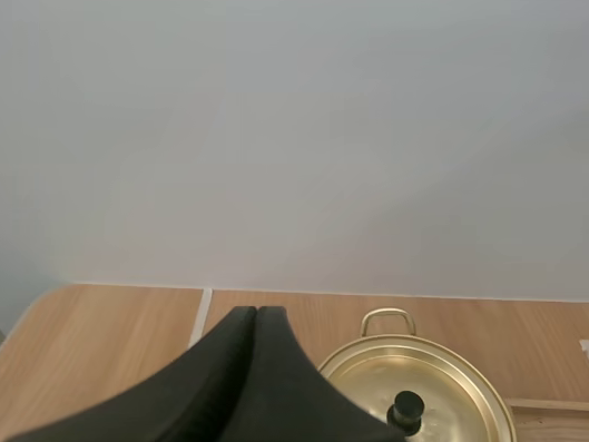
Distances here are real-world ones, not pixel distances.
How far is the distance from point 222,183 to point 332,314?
0.209 m

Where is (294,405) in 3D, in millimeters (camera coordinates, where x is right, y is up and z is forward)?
(0, -27, 64)

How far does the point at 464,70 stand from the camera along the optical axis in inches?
14.81

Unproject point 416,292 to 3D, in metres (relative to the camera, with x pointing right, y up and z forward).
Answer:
(0.155, -0.090, 0.547)

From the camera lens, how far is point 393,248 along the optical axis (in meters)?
0.505

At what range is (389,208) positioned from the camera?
47.0 cm

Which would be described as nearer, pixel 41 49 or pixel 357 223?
pixel 41 49

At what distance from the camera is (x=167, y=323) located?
524 mm

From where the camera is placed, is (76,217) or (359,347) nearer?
(359,347)

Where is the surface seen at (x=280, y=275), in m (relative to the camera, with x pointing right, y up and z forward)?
(-0.018, -0.068, 0.546)

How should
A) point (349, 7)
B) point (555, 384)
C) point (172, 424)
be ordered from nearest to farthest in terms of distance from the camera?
point (172, 424), point (349, 7), point (555, 384)

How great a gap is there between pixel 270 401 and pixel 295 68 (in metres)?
0.359

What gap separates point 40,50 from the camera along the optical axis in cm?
38.8

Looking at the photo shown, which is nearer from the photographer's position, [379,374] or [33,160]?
[379,374]

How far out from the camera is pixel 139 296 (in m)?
0.560

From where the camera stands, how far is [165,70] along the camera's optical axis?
39.2cm

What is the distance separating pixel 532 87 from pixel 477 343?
0.285 m

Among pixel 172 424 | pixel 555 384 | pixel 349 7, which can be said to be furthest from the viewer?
pixel 555 384

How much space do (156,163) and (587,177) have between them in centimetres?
44.3

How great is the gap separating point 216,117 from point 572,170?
0.359 metres

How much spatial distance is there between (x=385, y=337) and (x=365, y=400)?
0.227 feet

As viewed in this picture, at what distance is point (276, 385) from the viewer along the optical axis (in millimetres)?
73

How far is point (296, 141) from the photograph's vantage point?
42.9 centimetres
